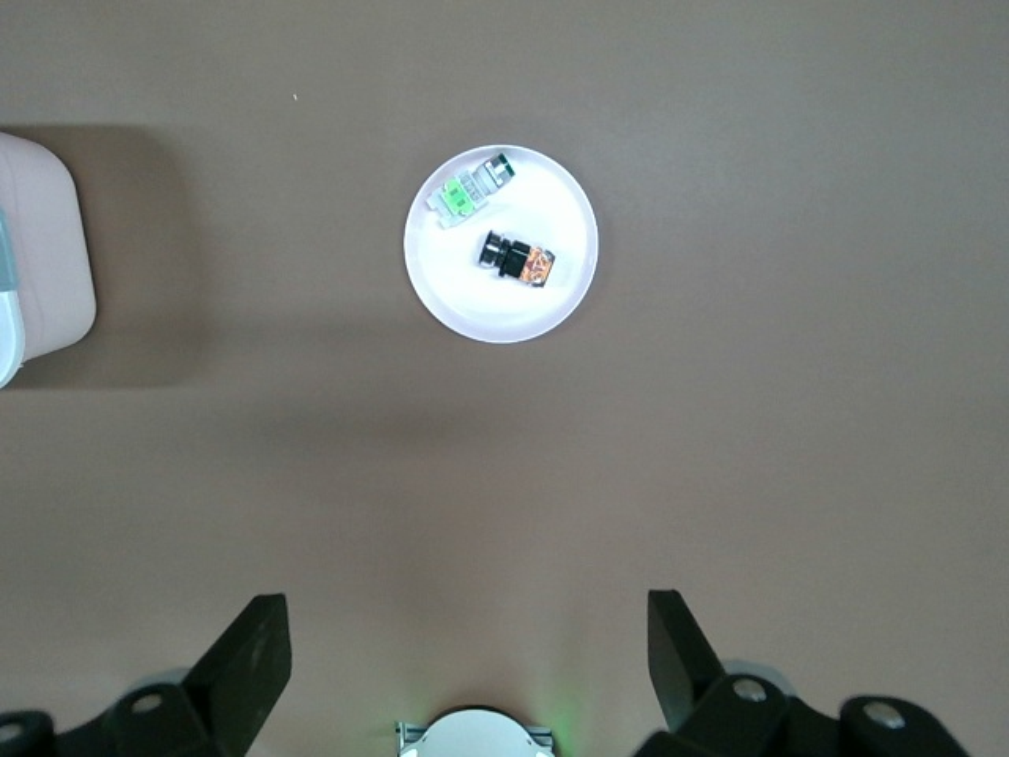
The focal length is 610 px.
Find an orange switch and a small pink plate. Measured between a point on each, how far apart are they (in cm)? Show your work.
Orange switch: pixel (521, 257), depth: about 57.3 cm
Small pink plate: pixel (562, 197), depth: about 57.8 cm
Gap in the image plane: about 7.0 cm
Depth gap = 57.8 - 57.3 = 0.5 cm
Total distance = sqrt(gap in the image plane^2 + depth gap^2) = sqrt(7.0^2 + 0.5^2) = 7.0 cm
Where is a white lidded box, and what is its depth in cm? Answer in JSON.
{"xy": [40, 251], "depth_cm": 51.6}
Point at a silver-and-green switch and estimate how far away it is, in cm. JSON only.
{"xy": [469, 188], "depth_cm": 55.6}
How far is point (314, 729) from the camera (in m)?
0.734
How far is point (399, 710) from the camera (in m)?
0.725
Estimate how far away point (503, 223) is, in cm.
58.9
